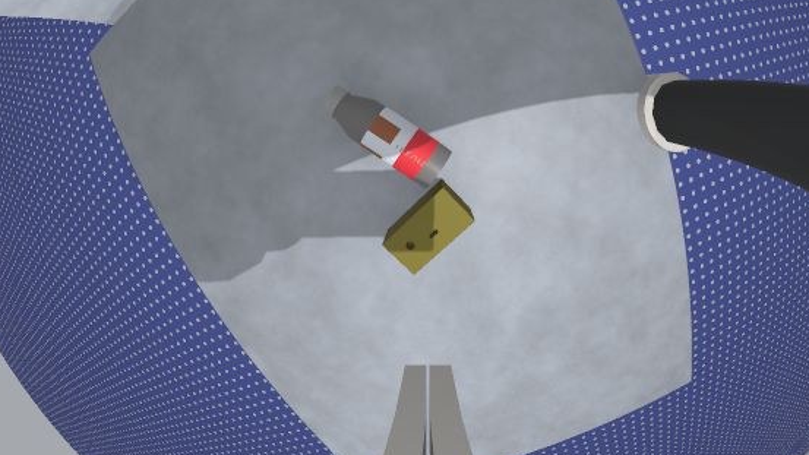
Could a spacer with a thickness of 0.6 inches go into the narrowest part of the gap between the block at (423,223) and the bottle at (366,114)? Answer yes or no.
no
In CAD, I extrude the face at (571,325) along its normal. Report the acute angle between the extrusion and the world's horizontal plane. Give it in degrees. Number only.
90
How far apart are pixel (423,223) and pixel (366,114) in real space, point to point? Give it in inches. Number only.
4.4
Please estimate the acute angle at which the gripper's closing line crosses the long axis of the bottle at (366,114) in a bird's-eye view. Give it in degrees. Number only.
35
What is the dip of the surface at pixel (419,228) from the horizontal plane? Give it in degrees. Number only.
0
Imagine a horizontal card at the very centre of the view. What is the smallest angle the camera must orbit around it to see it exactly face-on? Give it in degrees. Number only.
18
